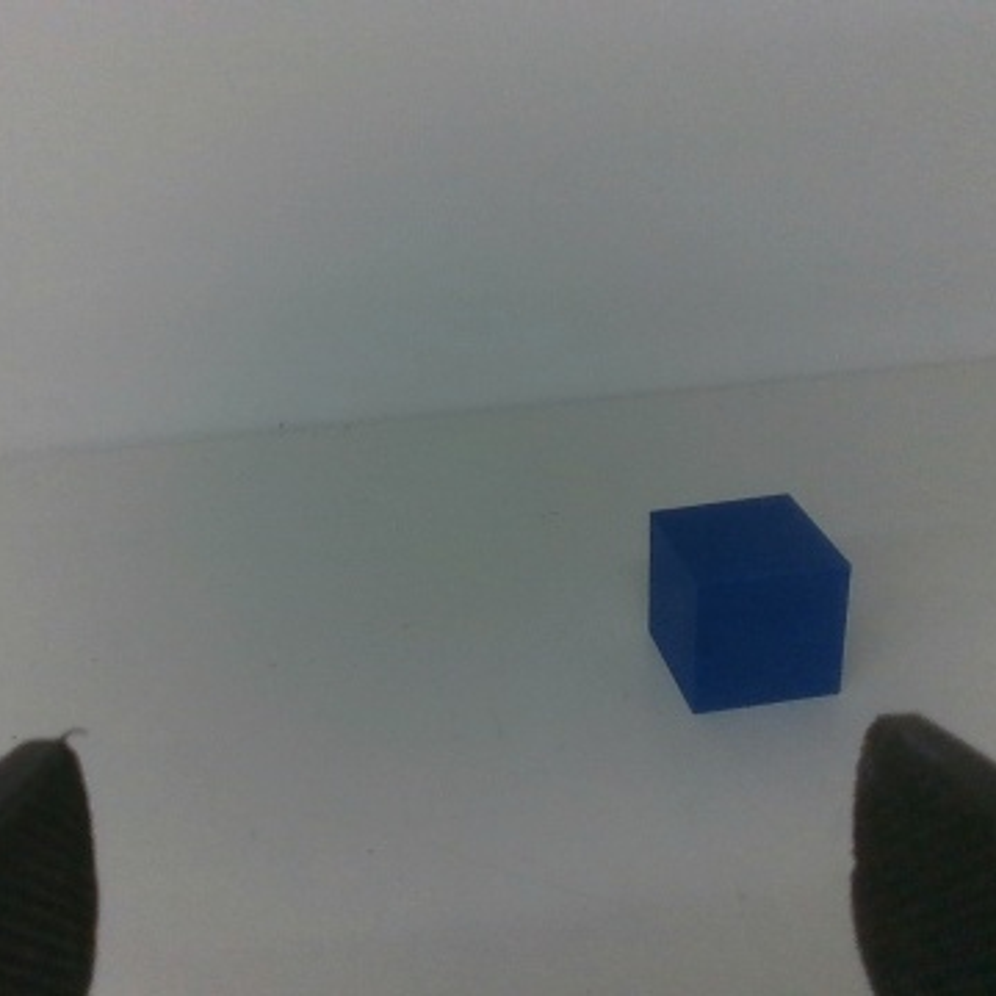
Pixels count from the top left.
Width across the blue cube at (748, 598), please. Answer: 6.8 centimeters
